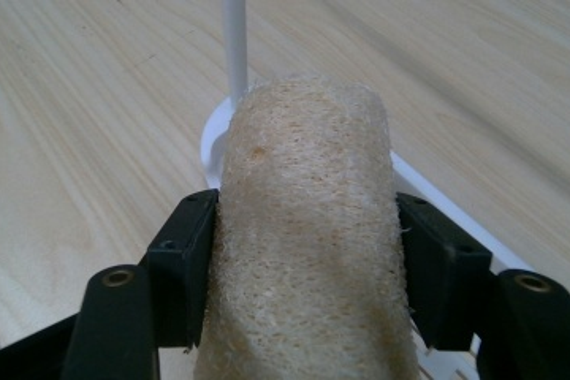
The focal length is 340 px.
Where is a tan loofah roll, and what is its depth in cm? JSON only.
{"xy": [307, 319], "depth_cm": 6.6}
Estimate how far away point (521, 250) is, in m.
0.142
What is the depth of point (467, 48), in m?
0.188
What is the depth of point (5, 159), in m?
0.151
